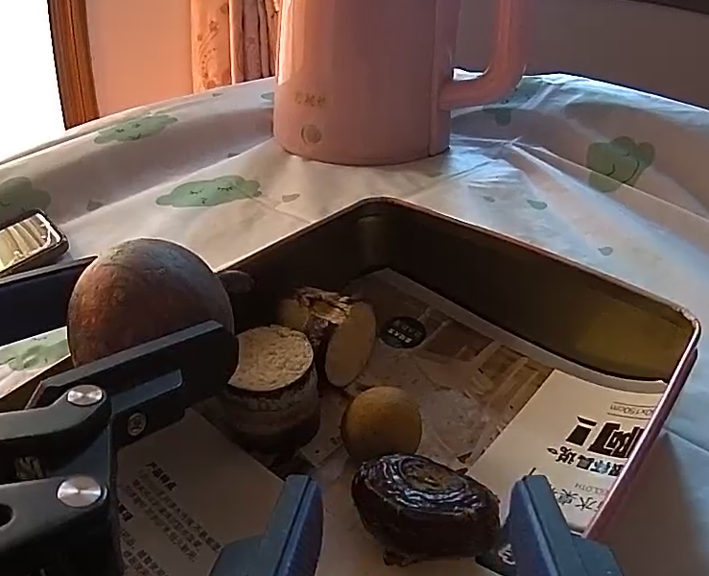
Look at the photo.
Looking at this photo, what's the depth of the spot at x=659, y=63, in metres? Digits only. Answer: 1.425
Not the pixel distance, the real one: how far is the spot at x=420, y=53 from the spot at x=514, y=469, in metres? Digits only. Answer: 0.304
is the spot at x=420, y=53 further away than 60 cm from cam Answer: no
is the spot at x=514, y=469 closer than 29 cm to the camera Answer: yes
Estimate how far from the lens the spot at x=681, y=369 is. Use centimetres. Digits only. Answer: 15.7
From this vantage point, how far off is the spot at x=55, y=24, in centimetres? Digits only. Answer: 88.8
